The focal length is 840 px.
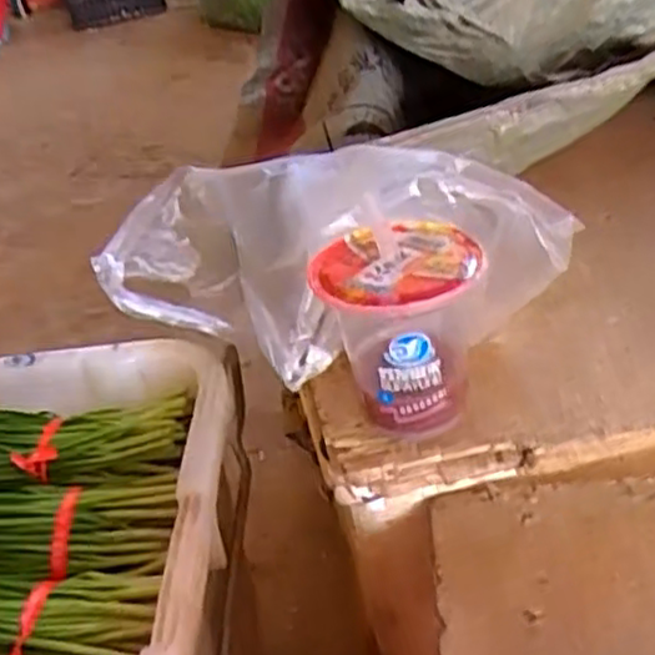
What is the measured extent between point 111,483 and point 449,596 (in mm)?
294

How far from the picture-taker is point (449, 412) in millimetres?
442

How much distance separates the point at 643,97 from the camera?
0.79 metres

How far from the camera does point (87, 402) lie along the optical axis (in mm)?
706

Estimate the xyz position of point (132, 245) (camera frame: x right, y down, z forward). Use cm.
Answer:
(-12.7, -5.4, 55.4)

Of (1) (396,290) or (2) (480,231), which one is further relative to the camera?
(2) (480,231)

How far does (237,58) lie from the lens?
2.61m

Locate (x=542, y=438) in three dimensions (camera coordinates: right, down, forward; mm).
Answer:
(114, 59, 438)

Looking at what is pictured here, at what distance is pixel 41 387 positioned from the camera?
70.7 cm

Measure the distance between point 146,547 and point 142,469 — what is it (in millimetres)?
65

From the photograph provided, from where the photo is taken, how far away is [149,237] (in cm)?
55.9

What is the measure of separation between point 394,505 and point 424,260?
167 mm

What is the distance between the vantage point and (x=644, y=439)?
433mm

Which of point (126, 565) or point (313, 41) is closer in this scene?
point (126, 565)

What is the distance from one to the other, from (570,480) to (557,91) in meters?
0.29

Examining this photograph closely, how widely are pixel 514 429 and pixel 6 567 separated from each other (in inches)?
14.42

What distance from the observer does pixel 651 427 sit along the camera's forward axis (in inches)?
17.14

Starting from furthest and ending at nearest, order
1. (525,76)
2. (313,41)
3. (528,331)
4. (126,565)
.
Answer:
1. (313,41)
2. (525,76)
3. (126,565)
4. (528,331)

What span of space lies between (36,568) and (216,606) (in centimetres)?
12.6

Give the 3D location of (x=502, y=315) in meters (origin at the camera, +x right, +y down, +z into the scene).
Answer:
(0.108, -0.008, 0.512)

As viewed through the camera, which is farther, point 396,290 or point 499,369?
point 499,369

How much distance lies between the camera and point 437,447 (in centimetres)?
44.3

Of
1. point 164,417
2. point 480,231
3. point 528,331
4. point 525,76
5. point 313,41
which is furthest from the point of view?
point 313,41
